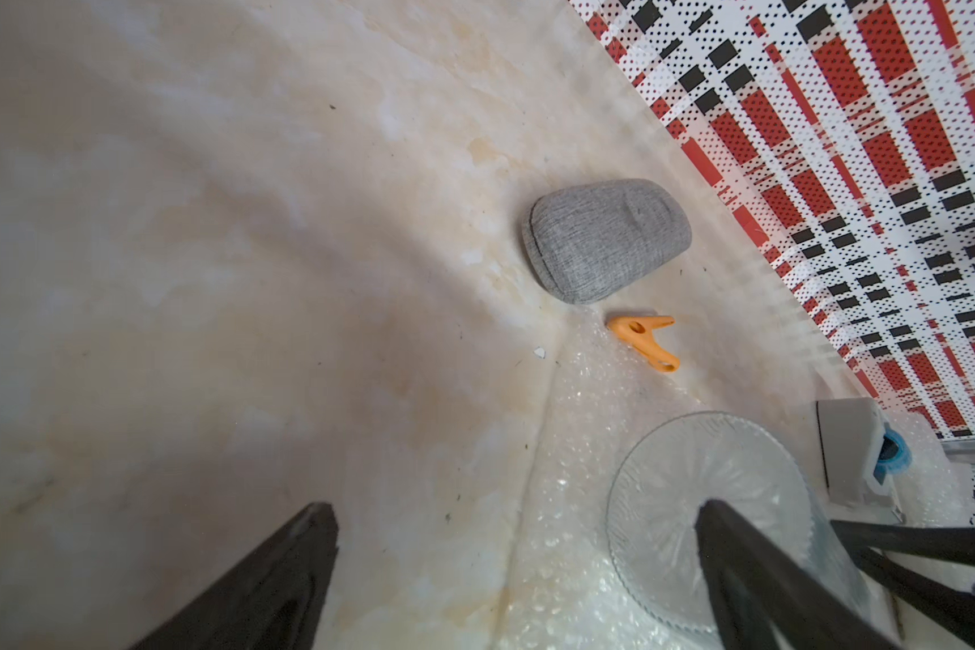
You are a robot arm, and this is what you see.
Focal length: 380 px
(1) Left or right of the gripper: the grey case near x=607, y=237?
Solution: right
(2) What is the up/down distance the TCP must travel in the tool frame to align with the grey case near x=607, y=237? In inches, please.
Solution: up 1.1
(3) would 3 inches of forward travel leave the gripper short of the grey case near x=607, y=237
Solution: Yes
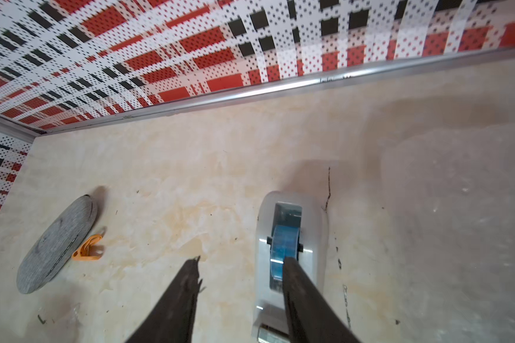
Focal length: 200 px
(4) Left or right of the gripper: the tape dispenser near x=315, y=234?
Solution: right
(5) would 3 inches of forward travel leave the gripper short of the tape dispenser near x=315, y=234
Solution: No
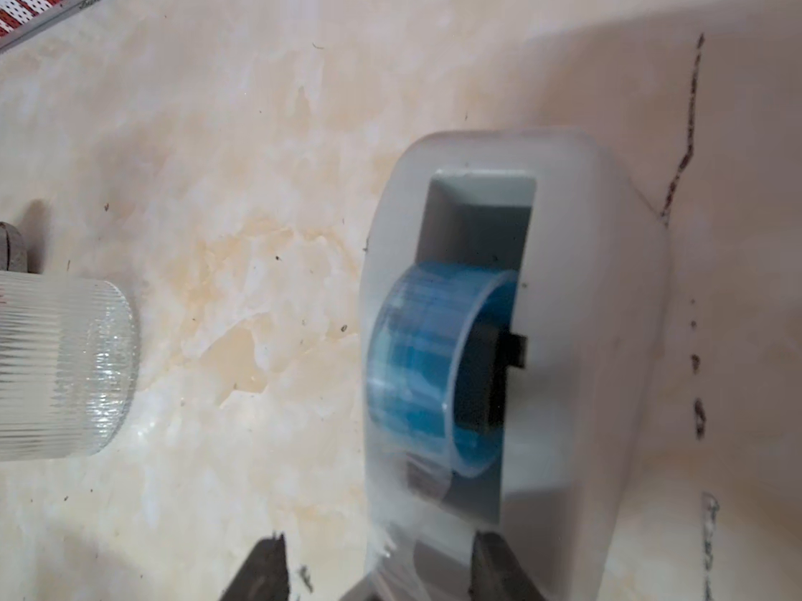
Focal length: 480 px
(6) Left or right of the gripper: the tape dispenser near x=573, y=328?
Solution: right
